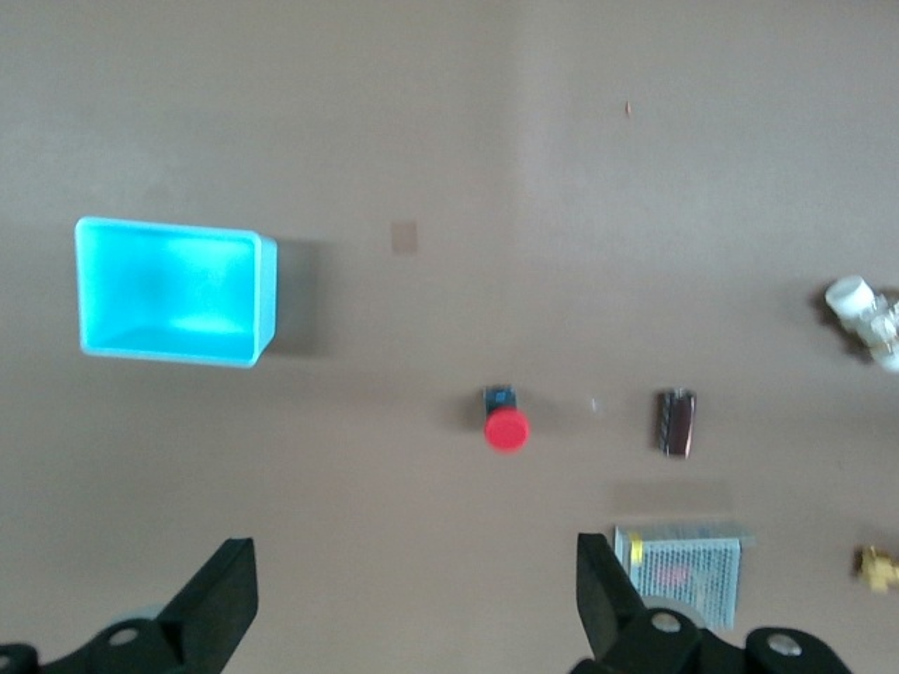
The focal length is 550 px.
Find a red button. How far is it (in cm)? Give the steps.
Location: (507, 428)
Opposite edges: (507, 407), (507, 451)
Apparent size = 451 − 407 = 44 px
Actual size ≈ 3.8 cm
Distance = focal length × actual size ÷ apparent size = 550 × 3.8 ÷ 44 = 47.5 cm
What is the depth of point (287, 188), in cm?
48.9
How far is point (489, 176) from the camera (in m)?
0.49
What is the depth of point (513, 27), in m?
0.47
